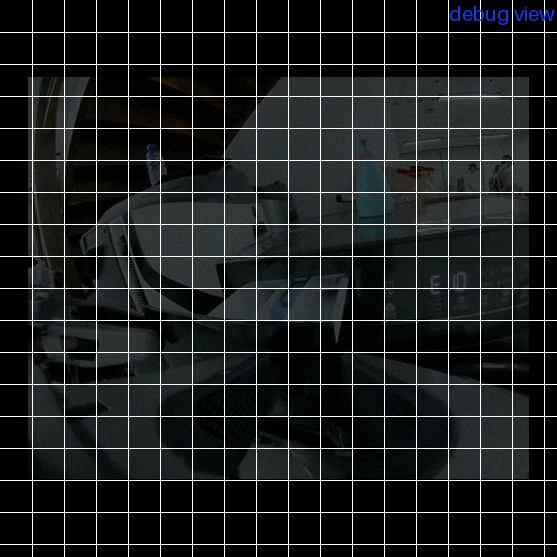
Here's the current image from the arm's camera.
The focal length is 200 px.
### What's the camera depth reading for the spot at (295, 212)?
about 1.38 meters

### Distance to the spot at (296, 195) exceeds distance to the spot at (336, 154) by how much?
about 0.22 meters

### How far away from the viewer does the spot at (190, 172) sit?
about 0.61 meters

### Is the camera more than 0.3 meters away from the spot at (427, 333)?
no

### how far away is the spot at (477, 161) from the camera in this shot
about 3.21 meters

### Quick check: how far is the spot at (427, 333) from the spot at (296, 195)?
about 1.58 meters

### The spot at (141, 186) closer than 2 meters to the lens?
yes

